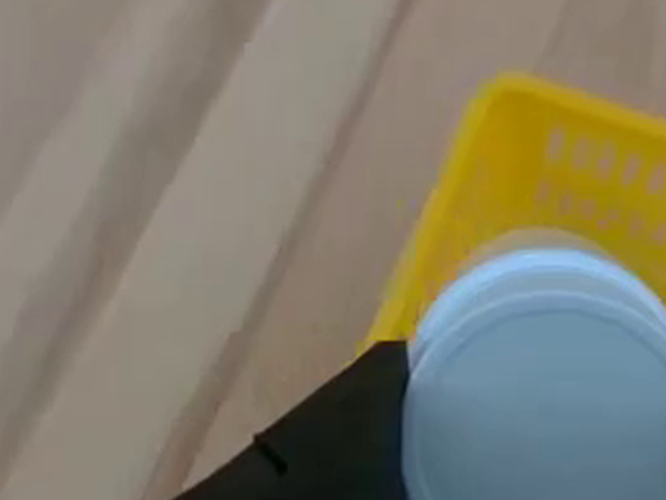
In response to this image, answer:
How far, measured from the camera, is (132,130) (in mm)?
276

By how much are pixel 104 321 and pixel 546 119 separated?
0.471ft

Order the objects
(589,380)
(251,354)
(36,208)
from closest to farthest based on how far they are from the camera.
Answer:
(589,380), (251,354), (36,208)

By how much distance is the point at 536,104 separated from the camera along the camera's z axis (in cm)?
19.9

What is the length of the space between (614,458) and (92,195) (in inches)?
8.49

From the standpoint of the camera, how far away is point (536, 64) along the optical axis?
260 mm

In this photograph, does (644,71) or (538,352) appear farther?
(644,71)

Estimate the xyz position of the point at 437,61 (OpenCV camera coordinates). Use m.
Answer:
(0.035, -0.062, 0.266)

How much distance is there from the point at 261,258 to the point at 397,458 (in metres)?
0.170

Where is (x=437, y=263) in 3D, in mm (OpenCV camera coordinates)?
(26, 3, 198)

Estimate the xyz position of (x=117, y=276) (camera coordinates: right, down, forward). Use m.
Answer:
(-0.064, 0.008, 0.261)

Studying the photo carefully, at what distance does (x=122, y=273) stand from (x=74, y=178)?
0.123ft

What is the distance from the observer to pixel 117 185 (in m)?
0.271

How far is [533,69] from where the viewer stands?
25.9 cm

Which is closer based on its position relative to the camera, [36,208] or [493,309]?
[493,309]

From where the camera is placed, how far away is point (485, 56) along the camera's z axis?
0.864ft

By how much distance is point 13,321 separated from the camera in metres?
0.262

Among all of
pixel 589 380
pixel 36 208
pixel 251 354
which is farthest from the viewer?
pixel 36 208

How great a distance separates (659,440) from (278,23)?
0.732 feet

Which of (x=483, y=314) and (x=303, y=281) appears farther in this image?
(x=303, y=281)

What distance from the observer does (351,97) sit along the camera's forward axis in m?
0.267

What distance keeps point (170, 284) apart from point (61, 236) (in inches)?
1.55

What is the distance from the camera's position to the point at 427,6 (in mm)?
273
